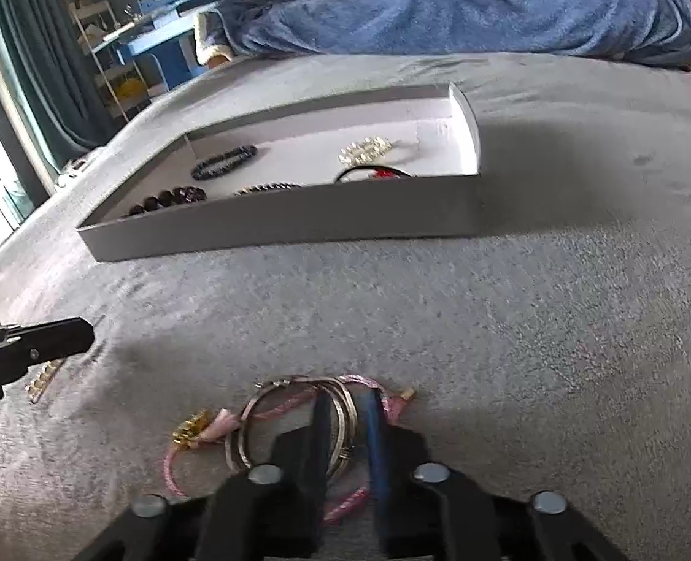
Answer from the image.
(1) Who's farther from the camera here, the pearl clip near <42, 382> or the gold charm near <190, 430>? Reply in plain English.
Solution: Of the two, the pearl clip near <42, 382> and the gold charm near <190, 430>, the farther is the pearl clip.
(2) What's the length of the vector from the pearl clip near <42, 382> to point <316, 82>? Reply in plain English.
Solution: Taking depth into account, the pearl clip near <42, 382> and point <316, 82> are 579 mm apart.
(3) The shallow grey tray near <288, 225> from point <395, 416>, distance? Reply in plain English.
Solution: The estimated distance from point <395, 416> to the shallow grey tray near <288, 225> is 126 mm.
(4) How far off is point <373, 111> from whoever took this picture? Reply in plain English.
Solution: The camera sees point <373, 111> at a depth of 334 mm.
